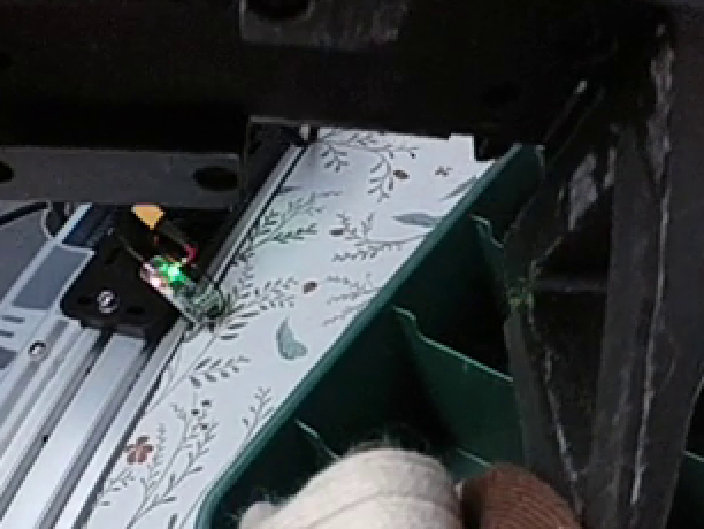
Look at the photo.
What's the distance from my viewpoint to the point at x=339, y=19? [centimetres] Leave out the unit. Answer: 9.4
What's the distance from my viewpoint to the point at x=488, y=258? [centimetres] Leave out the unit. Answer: 33.0
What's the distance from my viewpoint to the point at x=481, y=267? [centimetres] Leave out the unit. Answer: 33.2
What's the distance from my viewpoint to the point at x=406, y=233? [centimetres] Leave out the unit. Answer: 44.1
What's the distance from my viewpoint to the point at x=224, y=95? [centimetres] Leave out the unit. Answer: 12.1
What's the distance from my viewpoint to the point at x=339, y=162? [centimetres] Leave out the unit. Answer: 49.8
